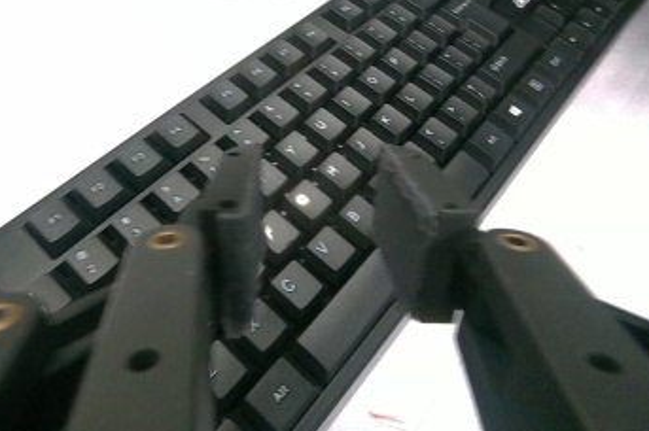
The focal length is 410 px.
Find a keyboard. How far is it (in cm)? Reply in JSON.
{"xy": [439, 72], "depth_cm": 19.6}
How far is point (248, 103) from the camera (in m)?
0.180
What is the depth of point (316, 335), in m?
0.137
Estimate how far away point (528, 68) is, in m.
0.210
